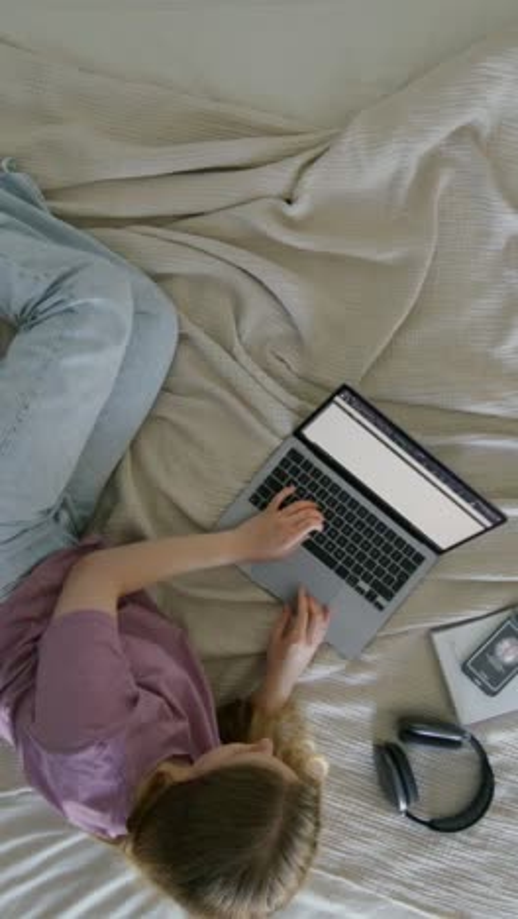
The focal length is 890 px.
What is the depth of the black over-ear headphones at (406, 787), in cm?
97.8
